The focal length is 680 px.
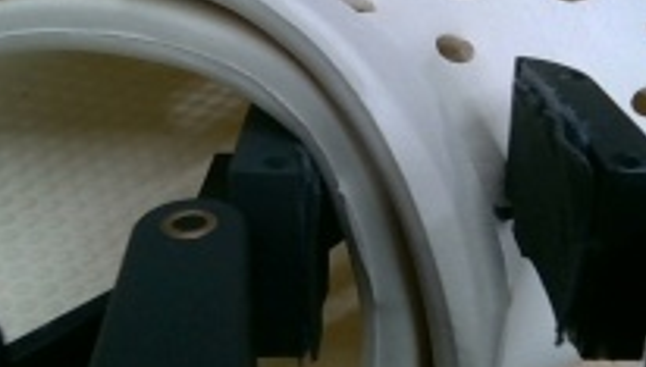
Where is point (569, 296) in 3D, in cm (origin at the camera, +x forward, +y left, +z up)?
(8.0, -2.9, -1.3)

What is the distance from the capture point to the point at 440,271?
8.3 cm

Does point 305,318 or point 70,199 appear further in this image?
point 70,199

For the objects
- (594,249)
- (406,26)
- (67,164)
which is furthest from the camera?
(67,164)

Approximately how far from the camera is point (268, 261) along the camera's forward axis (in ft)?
0.26

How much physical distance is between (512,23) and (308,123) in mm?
49

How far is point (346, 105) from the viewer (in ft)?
0.27

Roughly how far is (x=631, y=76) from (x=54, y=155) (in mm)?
113

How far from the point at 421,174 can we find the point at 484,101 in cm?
3.3

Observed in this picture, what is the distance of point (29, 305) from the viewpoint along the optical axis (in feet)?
0.47

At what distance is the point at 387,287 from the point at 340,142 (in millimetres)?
19

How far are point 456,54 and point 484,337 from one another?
5.2 cm

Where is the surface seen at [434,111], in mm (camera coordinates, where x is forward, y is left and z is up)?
(92, -15, 10)

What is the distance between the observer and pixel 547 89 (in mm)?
90

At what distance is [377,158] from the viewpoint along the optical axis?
0.270 feet

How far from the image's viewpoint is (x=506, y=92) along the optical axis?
4.29 inches

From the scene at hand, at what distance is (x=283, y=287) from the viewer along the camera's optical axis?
0.08m

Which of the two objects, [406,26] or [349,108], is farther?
[406,26]

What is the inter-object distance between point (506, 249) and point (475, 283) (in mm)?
18

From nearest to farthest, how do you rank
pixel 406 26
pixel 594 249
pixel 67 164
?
1. pixel 594 249
2. pixel 406 26
3. pixel 67 164

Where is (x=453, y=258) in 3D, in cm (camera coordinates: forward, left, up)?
(8.3, -1.6, -0.9)

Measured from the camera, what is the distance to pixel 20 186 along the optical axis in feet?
0.47

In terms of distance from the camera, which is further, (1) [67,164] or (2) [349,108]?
(1) [67,164]
